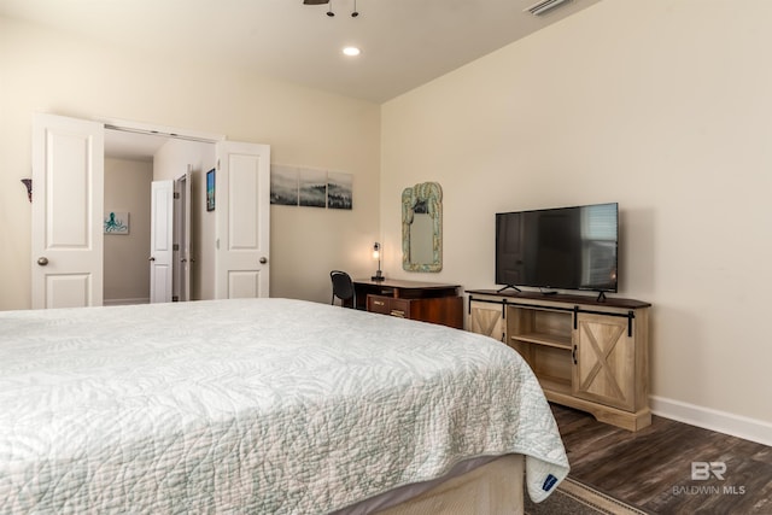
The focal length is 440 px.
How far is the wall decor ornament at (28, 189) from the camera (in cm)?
353.7
